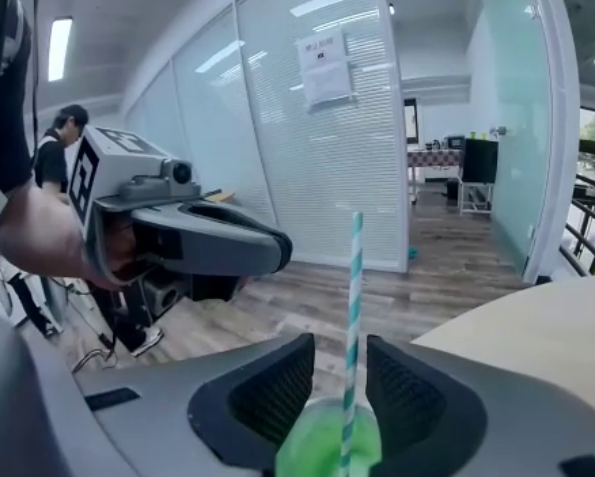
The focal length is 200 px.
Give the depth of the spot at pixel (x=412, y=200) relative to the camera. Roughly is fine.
about 280 cm

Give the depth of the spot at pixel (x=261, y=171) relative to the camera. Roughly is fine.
about 171 cm

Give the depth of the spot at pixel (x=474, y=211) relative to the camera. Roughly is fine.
about 192 cm

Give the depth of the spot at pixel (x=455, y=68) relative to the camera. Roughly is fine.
about 212 cm

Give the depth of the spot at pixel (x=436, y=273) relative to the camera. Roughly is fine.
about 130 cm

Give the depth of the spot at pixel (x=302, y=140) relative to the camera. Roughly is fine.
about 139 cm

